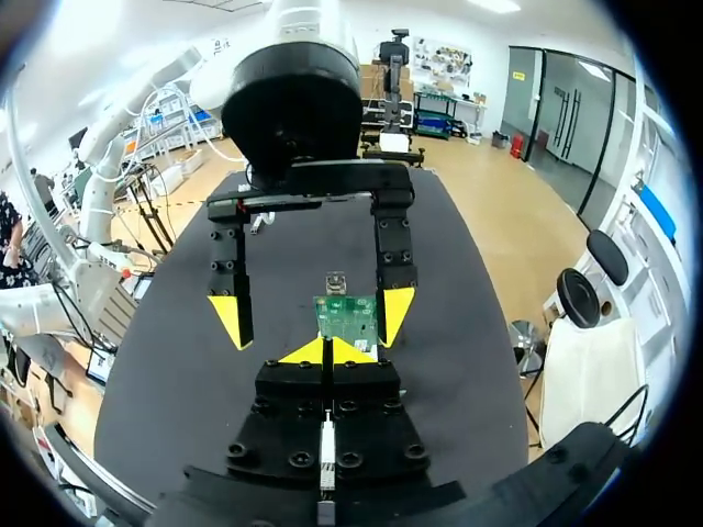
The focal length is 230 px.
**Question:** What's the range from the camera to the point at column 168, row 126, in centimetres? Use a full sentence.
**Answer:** From the viewpoint of this photo, the point at column 168, row 126 is 229.1 centimetres away.

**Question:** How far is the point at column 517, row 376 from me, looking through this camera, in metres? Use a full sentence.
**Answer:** The depth of the point at column 517, row 376 is 0.226 metres.

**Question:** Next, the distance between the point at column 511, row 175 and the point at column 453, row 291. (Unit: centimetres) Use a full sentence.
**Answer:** Measured point to point, the point at column 511, row 175 and the point at column 453, row 291 are 313.3 centimetres apart.

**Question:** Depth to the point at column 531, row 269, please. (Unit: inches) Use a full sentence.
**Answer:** From where the picture was taken, the point at column 531, row 269 is about 50.0 inches away.

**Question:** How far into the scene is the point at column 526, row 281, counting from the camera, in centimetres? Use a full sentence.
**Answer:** The point at column 526, row 281 appears at a camera distance of 120.8 centimetres.

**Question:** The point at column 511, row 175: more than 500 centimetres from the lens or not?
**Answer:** No

